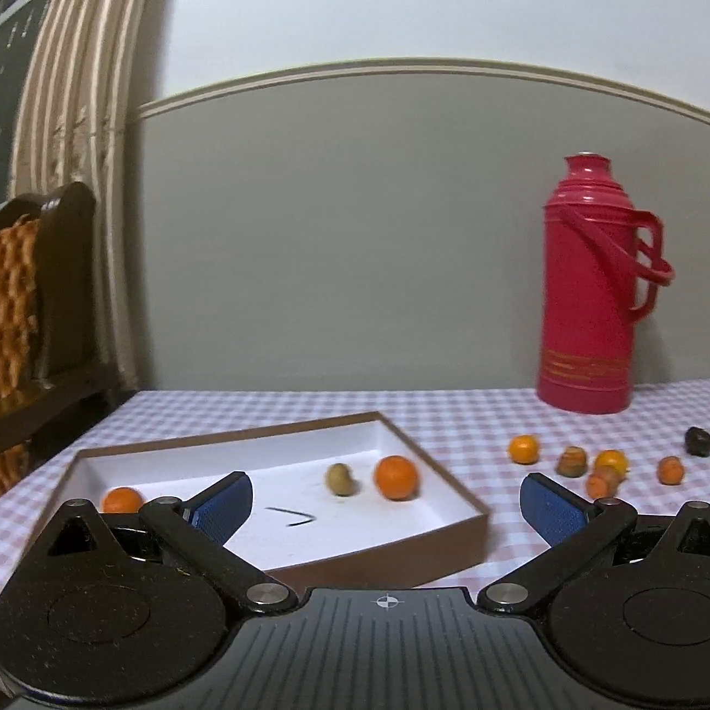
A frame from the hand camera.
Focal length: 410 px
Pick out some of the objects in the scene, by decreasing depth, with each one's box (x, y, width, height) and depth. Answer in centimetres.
- red thermos: [537, 153, 137, 261]; 46.6 cm
- orange fruit: [507, 435, 33, 30]; 40.0 cm
- small brown fruit: [556, 446, 32, 32]; 36.8 cm
- small brown fruit: [326, 463, 31, 33]; 34.5 cm
- orange fruit: [374, 455, 45, 45]; 34.1 cm
- orange fruit: [594, 449, 35, 31]; 34.1 cm
- orange fruit: [657, 456, 28, 29]; 32.7 cm
- small brown fruit: [585, 466, 38, 34]; 31.8 cm
- white box: [37, 412, 452, 179]; 30.1 cm
- orange fruit: [102, 487, 43, 26]; 26.9 cm

